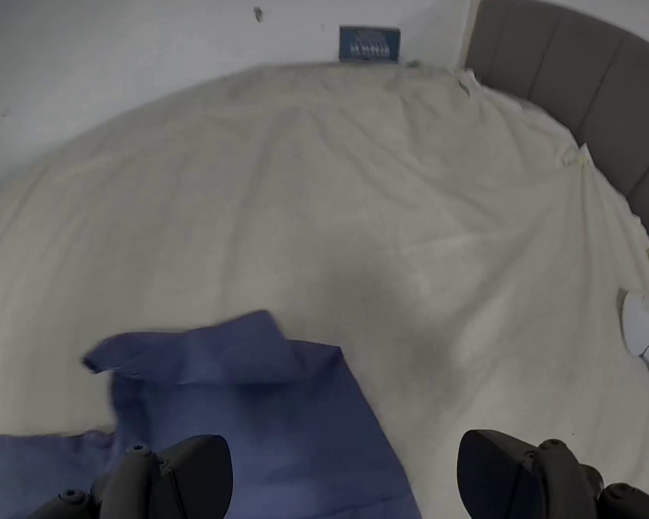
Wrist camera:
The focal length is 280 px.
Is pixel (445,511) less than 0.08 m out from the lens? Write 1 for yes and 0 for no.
0
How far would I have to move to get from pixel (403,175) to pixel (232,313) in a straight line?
0.204 m.
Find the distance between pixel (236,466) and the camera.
0.126 m.
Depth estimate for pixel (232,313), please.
0.188 m.
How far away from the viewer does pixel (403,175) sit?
0.268 m.
